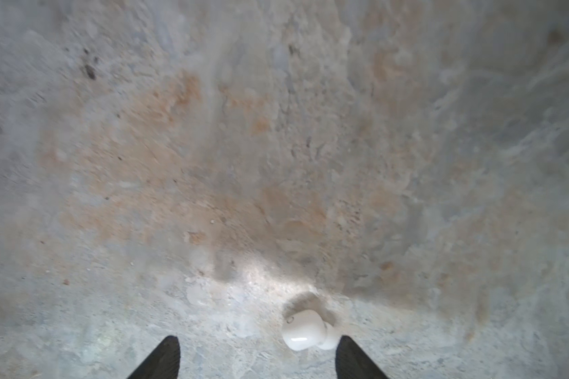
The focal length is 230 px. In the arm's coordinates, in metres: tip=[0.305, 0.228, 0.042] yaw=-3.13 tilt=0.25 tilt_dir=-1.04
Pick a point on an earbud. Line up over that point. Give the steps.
Earbud: at (304, 333)
Where the gripper would land: (263, 303)
Offset right in the image ≈ 0.022 m
Offset up in the image ≈ -0.012 m
Image right, in the arm's axes = (cos(yaw), sin(yaw)) = (cos(-3.13), sin(-3.13)) = (-1.000, -0.012)
Image up, in the arm's axes = (-sin(yaw), cos(yaw)) = (0.012, -1.000)
Move = offset right × image right + offset up × image up = 0.022 × (-1.000, -0.012) + (-0.012) × (0.012, -1.000) = (-0.022, 0.012) m
Goal = tip + move = (0.305, 0.228) + (-0.022, 0.012) = (0.283, 0.240) m
Distance to move = √((-0.022)² + 0.012²) = 0.025 m
Lined up already (within 0.02 m)? 0.025 ≥ 0.02, so no
